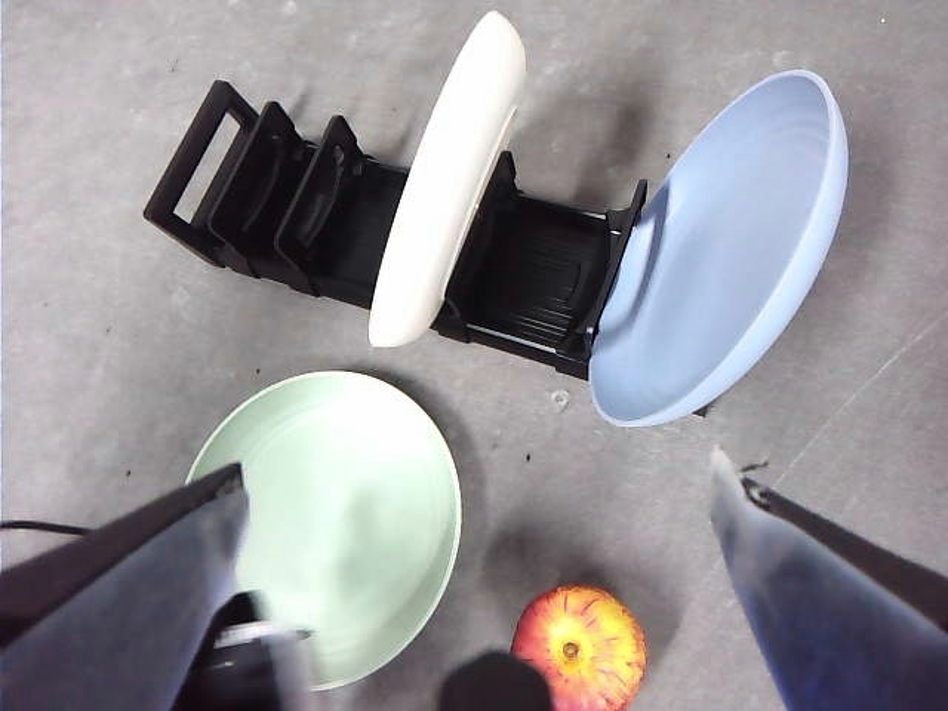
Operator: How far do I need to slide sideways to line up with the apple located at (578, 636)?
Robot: right: 0.048 m
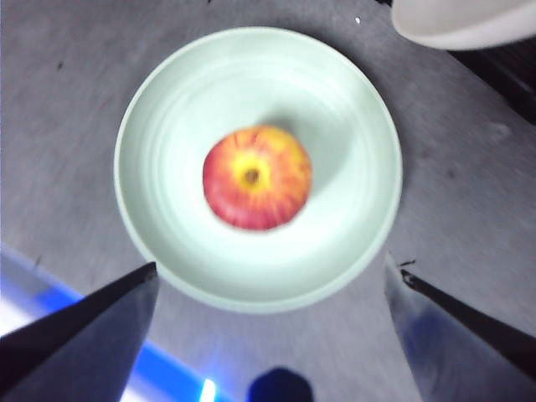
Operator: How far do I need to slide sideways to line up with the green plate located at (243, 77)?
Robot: left: 0.022 m
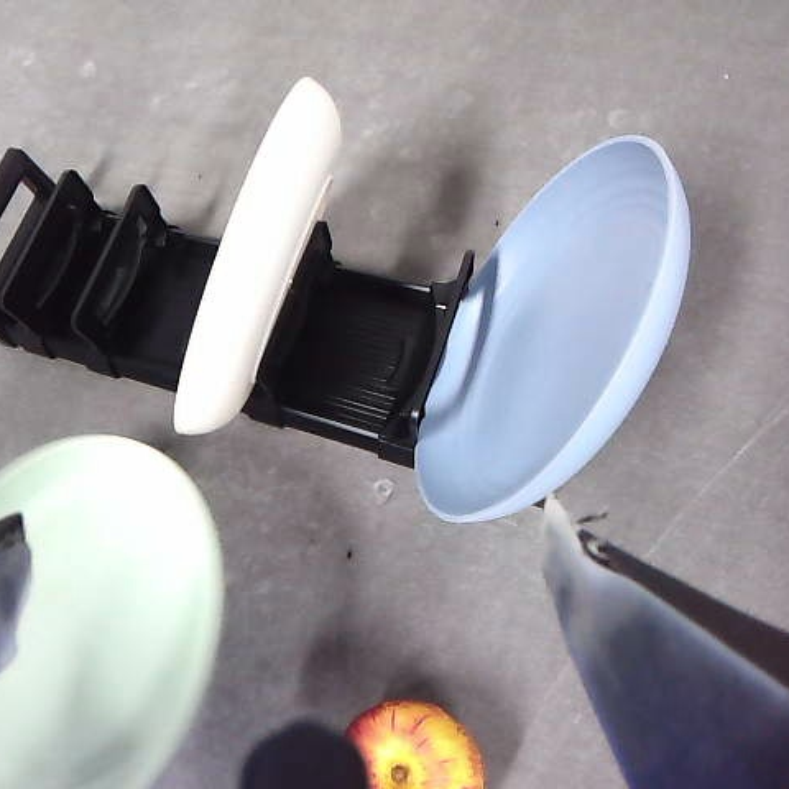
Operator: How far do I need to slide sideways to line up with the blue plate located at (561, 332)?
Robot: right: 0.133 m
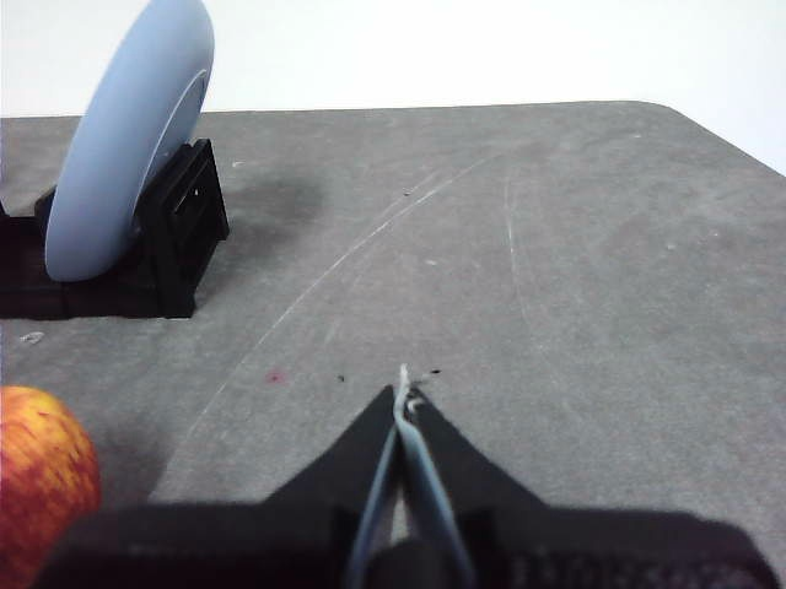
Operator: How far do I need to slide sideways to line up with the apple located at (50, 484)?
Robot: left: 0.123 m
